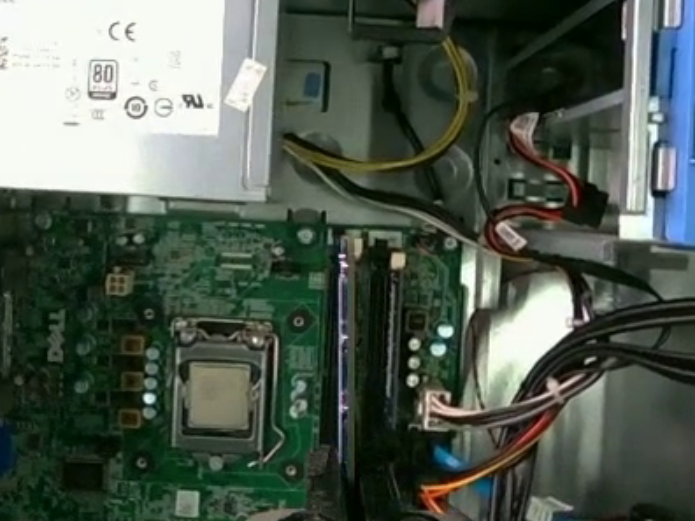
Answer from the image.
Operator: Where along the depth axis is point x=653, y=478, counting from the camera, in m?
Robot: 0.392 m
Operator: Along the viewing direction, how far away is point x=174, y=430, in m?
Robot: 0.347 m
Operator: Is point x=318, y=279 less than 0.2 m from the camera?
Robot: no
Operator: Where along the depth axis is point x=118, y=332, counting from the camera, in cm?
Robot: 34.6 cm
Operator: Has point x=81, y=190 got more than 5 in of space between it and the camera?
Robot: yes
